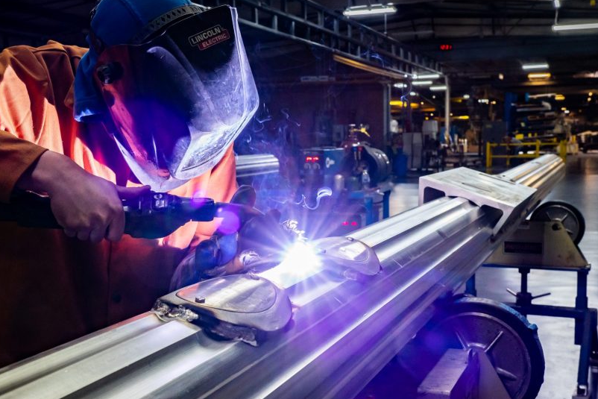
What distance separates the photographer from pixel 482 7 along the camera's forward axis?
16955 mm

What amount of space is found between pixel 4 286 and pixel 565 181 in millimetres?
15987

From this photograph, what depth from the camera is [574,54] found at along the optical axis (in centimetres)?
1953

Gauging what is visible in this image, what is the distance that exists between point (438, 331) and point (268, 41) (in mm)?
11621

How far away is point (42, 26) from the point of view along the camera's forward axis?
11754mm

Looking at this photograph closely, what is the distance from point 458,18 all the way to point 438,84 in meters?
7.72

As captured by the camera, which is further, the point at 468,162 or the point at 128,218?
the point at 468,162

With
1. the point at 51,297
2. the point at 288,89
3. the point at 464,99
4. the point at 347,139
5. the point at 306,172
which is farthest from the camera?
the point at 464,99

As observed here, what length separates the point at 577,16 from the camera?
17.8 m

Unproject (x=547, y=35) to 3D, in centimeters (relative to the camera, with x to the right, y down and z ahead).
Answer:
(673, -443, 1922)

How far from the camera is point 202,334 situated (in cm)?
86

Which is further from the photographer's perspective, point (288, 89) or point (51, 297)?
point (288, 89)

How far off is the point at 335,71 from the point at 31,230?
1267 cm

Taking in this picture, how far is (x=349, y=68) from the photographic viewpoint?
46.0ft

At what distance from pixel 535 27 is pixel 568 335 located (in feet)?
51.8

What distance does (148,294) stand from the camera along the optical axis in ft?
4.54

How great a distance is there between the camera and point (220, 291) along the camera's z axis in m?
0.94

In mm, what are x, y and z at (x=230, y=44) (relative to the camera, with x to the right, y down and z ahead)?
(-133, -299, 1334)

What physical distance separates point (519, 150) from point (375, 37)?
6843 millimetres

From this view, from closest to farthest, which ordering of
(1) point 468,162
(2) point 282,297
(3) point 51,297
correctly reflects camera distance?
(2) point 282,297 < (3) point 51,297 < (1) point 468,162

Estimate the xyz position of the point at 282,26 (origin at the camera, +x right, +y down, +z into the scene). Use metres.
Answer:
(-0.30, -3.10, 12.47)

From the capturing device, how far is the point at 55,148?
4.34ft

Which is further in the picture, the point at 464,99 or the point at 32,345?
the point at 464,99
